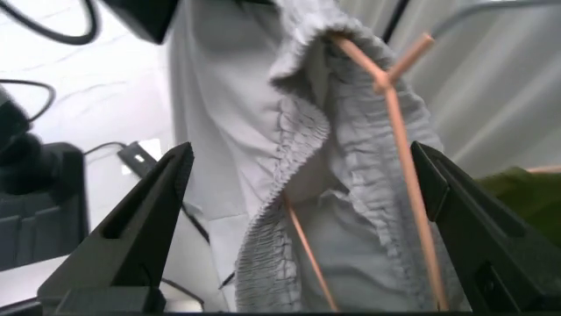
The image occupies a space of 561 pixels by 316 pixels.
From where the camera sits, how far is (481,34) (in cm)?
103.0

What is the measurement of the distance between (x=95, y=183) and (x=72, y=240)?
2.805 ft

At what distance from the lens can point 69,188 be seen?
463 millimetres

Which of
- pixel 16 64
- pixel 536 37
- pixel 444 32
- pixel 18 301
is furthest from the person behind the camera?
pixel 16 64

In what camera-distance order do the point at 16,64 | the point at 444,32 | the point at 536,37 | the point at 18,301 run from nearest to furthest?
1. the point at 18,301
2. the point at 536,37
3. the point at 444,32
4. the point at 16,64

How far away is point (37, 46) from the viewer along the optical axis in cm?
152.8

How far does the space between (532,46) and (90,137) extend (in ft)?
5.606

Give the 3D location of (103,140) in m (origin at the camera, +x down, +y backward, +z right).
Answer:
(-0.076, -1.274, -0.782)

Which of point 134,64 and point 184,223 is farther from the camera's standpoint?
point 134,64

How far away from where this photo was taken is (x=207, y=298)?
100.2cm

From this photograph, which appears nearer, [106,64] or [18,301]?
[18,301]

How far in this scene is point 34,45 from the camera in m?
1.530

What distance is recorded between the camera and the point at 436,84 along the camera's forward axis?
1258 millimetres

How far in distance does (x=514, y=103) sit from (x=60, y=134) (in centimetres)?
180.6

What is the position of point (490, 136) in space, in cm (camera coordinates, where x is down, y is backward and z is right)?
(-7.8, -102.6, 78.3)

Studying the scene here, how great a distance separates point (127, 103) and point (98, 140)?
0.246 metres

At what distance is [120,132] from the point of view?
131.2 cm

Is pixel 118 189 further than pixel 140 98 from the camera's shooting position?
No

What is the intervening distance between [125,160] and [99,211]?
0.232 meters

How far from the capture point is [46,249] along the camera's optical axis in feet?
1.345

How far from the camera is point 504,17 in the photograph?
0.936 meters

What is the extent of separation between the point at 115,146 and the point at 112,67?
540mm

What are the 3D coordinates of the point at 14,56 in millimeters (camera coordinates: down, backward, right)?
(-525, -1460, -1363)
